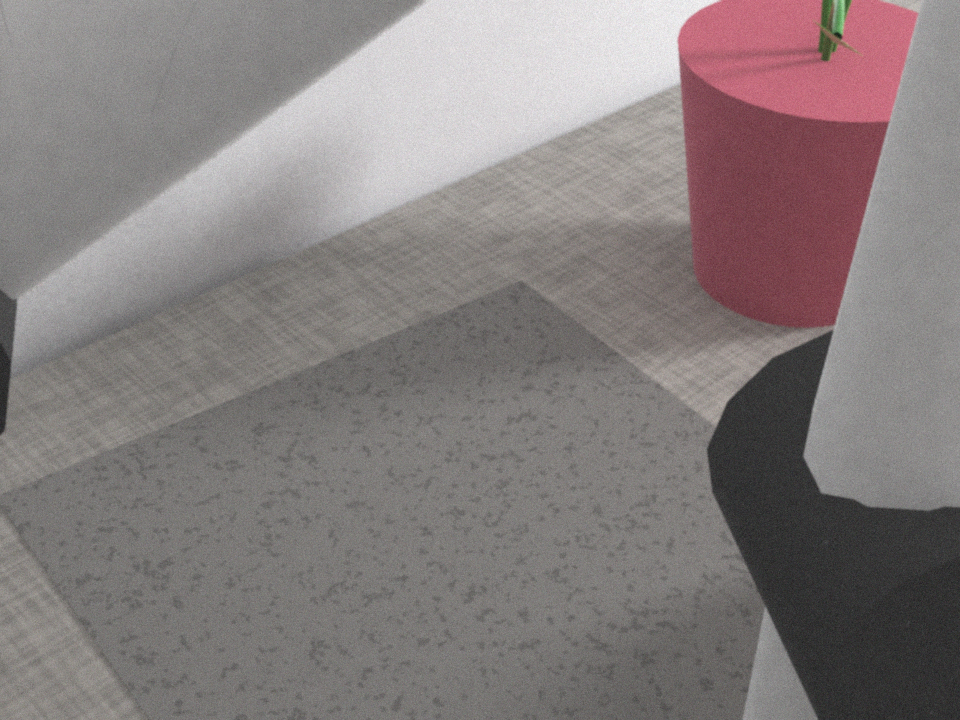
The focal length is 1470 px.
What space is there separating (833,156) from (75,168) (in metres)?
0.43

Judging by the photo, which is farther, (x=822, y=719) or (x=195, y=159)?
(x=822, y=719)

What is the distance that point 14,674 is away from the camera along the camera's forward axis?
513 millimetres

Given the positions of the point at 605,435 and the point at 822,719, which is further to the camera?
the point at 605,435

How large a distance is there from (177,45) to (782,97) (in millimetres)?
424

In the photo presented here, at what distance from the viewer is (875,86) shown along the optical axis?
623 millimetres

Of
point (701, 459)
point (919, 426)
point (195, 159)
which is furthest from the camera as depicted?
point (701, 459)

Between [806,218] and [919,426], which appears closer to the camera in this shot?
[919,426]

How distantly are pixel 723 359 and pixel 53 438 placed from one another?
29.4 cm

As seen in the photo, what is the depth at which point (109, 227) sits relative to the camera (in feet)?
0.86

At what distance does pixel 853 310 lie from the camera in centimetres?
30.3

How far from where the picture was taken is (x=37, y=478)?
593mm

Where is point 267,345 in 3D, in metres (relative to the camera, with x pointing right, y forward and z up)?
(-0.096, 0.666, 0.007)

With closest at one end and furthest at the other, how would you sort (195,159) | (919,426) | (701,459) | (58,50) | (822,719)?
(58,50)
(195,159)
(919,426)
(822,719)
(701,459)

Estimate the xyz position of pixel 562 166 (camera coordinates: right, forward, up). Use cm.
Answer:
(4.5, 79.9, 10.5)

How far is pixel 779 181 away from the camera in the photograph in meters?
0.63

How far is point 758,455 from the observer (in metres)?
0.34

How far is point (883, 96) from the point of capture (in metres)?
0.62

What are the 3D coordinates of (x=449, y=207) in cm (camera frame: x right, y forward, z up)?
(-1.6, 76.3, 7.9)

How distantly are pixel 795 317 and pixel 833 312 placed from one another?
1.8cm

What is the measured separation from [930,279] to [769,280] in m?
0.39

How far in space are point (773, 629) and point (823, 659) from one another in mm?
50

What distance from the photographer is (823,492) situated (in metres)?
0.32
